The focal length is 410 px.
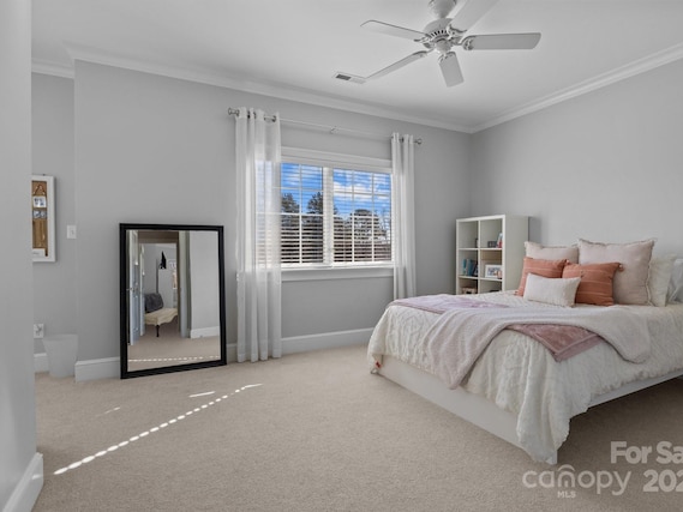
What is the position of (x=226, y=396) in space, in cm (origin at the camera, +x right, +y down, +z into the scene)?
(-84, 103, 299)

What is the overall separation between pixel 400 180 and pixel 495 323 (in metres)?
2.71

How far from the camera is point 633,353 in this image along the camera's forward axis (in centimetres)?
231

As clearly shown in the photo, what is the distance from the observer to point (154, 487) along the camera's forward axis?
186 centimetres

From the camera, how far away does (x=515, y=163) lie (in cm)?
471

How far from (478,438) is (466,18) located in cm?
243

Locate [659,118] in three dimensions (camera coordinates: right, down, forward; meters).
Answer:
(2.70, -1.17, 3.39)

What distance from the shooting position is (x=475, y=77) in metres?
3.79

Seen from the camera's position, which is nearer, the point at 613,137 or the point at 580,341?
the point at 580,341

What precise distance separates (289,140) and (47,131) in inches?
84.0

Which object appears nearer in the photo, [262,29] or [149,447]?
[149,447]

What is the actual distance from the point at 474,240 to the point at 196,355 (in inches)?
137

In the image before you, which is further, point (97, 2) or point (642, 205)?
point (642, 205)

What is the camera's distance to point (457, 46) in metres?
2.92

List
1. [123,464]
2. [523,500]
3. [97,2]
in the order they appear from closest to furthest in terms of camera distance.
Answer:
[523,500] → [123,464] → [97,2]

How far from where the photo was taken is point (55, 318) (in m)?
3.69

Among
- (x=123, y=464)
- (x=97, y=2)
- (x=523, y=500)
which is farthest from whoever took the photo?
(x=97, y=2)

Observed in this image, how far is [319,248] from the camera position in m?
4.41

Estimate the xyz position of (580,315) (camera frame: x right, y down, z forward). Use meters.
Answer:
(1.41, 0.35, 2.38)

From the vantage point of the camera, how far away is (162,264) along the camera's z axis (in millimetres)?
3577

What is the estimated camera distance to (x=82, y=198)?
338 cm

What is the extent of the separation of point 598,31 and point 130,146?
3.82 meters

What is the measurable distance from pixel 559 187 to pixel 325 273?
2.63m
